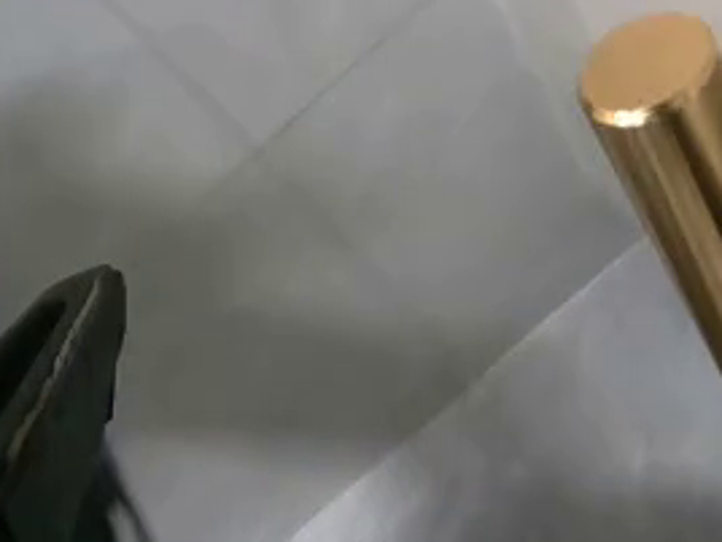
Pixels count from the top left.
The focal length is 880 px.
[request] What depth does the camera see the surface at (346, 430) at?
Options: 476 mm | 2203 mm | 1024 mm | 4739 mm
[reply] 1024 mm
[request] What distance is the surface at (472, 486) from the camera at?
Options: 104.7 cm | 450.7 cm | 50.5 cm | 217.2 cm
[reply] 104.7 cm
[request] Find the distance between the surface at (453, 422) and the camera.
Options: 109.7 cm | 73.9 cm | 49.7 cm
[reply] 109.7 cm
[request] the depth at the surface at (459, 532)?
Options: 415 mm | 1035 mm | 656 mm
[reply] 1035 mm
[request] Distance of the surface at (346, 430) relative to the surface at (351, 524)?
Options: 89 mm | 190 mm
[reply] 190 mm
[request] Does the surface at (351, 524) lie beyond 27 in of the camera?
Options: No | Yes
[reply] Yes
